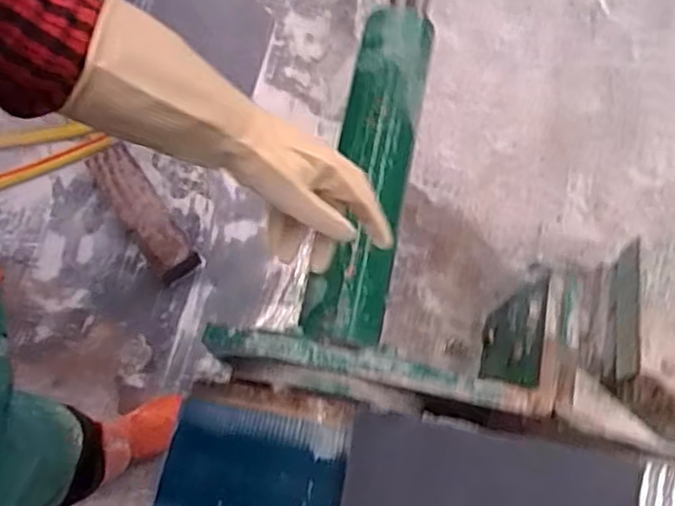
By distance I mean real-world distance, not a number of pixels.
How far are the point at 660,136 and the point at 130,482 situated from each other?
132.5cm

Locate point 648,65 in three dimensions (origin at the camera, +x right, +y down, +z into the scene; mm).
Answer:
(717, -432, 1532)

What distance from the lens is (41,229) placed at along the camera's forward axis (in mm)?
1316

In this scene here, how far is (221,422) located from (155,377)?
765 mm

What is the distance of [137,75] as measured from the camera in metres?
0.424

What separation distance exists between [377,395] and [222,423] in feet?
0.451

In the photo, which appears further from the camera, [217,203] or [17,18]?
[217,203]

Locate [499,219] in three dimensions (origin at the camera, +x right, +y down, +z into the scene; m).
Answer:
(0.342, -0.071, 1.402)

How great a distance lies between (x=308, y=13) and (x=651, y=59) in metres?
0.796

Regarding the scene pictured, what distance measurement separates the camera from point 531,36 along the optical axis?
153.9cm

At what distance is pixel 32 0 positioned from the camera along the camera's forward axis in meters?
0.384

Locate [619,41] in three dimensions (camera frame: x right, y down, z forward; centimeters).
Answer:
(65.6, -49.2, 154.4)

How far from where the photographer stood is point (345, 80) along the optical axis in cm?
147.3

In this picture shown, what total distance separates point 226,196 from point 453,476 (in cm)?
96.7

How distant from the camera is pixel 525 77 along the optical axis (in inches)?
59.40

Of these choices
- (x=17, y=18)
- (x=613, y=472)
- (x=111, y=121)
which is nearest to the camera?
(x=17, y=18)

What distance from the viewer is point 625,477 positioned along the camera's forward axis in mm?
496

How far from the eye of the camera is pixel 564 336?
60.2cm

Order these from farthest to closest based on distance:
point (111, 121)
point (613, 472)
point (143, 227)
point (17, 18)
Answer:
point (143, 227) > point (613, 472) > point (111, 121) > point (17, 18)

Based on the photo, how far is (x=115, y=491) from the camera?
123.5 centimetres

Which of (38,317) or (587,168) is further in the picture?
(587,168)

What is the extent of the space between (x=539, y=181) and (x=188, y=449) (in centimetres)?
108.2
